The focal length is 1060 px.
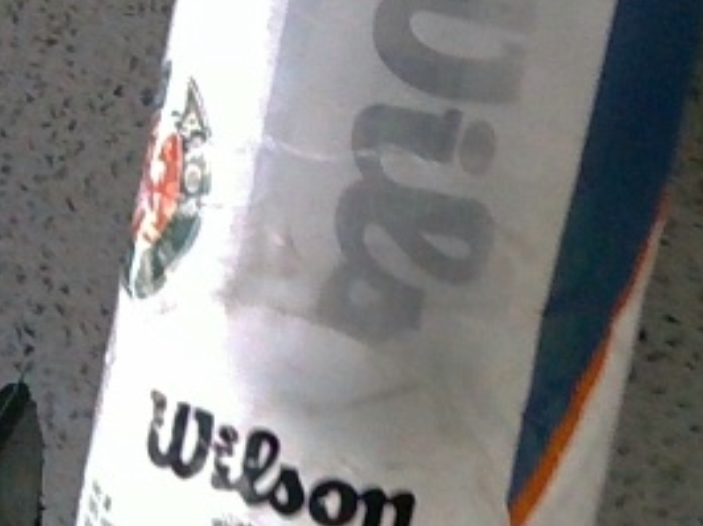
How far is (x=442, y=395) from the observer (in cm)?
10.0

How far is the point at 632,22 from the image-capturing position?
98 millimetres

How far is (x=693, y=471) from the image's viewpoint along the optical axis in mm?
172

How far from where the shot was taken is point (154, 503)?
107 millimetres

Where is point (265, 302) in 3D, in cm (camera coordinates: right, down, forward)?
(-0.8, 0.4, 10.1)

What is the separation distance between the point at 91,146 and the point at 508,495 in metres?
0.128

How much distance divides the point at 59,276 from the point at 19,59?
0.045 meters

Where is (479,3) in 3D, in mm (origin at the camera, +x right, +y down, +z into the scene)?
(12, -24, 94)

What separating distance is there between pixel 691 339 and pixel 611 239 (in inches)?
3.07

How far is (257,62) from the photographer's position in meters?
0.100

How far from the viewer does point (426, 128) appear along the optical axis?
3.78 inches

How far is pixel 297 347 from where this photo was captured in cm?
10.0

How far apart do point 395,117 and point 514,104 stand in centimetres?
1.1

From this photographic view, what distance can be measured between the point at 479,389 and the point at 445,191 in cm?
1.9

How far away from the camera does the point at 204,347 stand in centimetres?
10.4

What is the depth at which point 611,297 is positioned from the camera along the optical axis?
104mm

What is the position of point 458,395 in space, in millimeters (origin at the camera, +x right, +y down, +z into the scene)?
(10, 12, 100)

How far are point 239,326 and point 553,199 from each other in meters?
0.032
